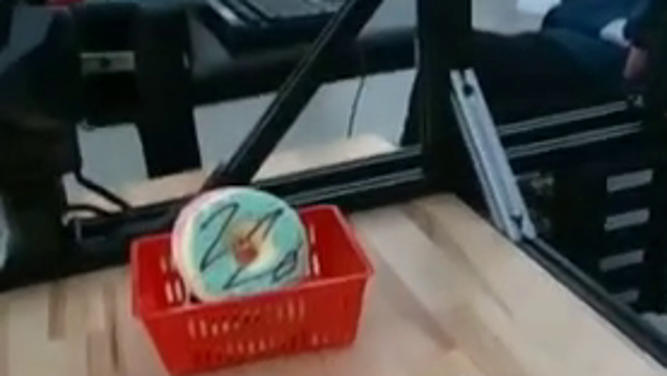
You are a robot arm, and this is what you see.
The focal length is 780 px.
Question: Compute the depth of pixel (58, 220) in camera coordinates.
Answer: 64.0 centimetres.

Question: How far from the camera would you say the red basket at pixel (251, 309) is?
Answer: 47.8 centimetres.

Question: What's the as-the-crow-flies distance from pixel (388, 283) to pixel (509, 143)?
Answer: 24.4 centimetres.

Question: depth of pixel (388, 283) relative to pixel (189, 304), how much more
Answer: 7.9 centimetres.

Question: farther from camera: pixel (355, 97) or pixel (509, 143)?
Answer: Pixel (355, 97).

